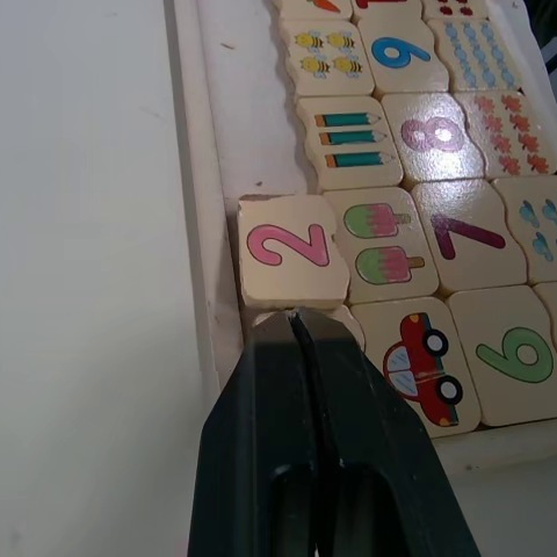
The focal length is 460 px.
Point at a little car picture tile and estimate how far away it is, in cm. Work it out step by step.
Location: (413, 345)
Edges: (397, 301), (440, 436)
Apparent size = sqrt((440 - 397)^2 + (436 - 301)^2) = 142 px
Physical size ≈ 3.5 cm
Distance from the camera = focal length * physical size / apparent size = 460 * 3.5 / 142 = 11.3 cm
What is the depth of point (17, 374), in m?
0.111
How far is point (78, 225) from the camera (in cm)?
12.9
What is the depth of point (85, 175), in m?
0.135
